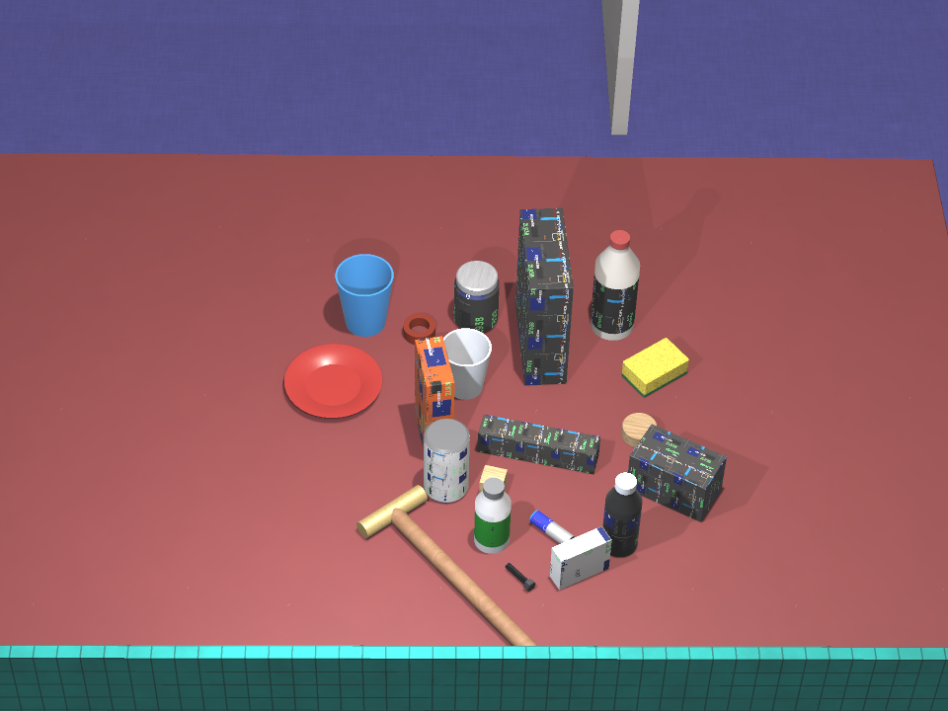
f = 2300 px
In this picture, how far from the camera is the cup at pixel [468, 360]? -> 11.6 feet
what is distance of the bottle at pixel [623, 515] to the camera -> 10.7 feet
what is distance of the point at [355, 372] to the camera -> 11.6 feet
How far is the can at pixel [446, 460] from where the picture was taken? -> 10.8 feet
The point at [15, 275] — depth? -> 12.0 feet
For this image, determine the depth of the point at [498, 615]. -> 10.6 feet
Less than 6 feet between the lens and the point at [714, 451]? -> no
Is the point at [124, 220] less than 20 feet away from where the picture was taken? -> yes
